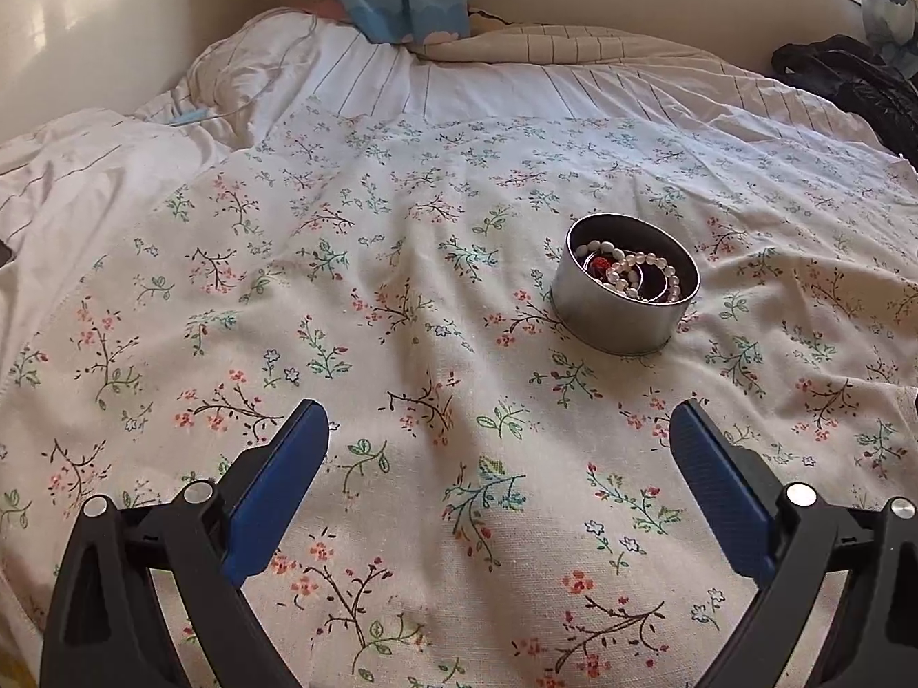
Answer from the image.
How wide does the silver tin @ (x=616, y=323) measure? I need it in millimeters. 88
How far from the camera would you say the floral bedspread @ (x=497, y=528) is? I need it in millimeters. 151
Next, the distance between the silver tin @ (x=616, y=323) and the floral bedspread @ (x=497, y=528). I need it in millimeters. 151
